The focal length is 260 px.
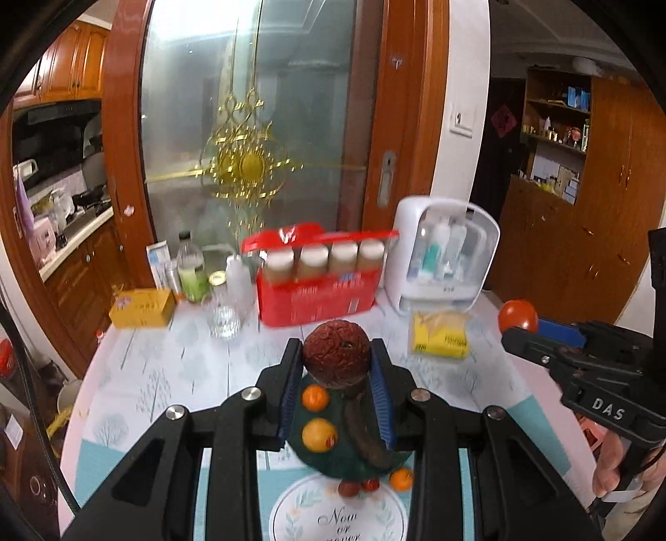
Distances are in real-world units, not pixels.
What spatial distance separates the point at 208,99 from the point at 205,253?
1.297ft

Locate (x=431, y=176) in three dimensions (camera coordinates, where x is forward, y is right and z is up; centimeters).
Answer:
(63.7, 28.2, 29.8)

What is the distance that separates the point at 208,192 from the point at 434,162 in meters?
0.615

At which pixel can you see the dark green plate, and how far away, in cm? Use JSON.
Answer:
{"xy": [333, 462], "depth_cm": 33.3}

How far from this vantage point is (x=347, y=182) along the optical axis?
0.654 metres

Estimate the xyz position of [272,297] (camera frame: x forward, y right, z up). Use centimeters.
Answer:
(51.0, -12.0, -3.2)

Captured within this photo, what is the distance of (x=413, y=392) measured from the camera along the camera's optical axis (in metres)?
0.078

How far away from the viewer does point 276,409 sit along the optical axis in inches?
2.91

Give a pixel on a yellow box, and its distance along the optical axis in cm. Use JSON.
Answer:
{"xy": [142, 308], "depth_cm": 51.7}

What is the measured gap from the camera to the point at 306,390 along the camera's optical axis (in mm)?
418

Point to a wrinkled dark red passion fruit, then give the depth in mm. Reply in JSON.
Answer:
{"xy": [336, 360], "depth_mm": 105}

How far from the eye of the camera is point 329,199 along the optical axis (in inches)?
26.58

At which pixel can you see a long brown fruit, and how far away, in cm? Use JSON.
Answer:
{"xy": [366, 433], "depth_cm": 35.3}

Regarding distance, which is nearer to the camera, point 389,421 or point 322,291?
point 389,421

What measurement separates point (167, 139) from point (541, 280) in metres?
2.356

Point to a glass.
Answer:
[224,318]

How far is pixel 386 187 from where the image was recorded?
65.7cm

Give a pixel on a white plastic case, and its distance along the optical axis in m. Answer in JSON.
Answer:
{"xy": [446, 254], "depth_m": 0.624}

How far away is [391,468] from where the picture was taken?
31.2cm

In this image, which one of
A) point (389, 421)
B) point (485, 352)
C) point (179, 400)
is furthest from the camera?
point (485, 352)

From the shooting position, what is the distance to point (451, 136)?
573 millimetres

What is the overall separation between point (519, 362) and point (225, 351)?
0.726m
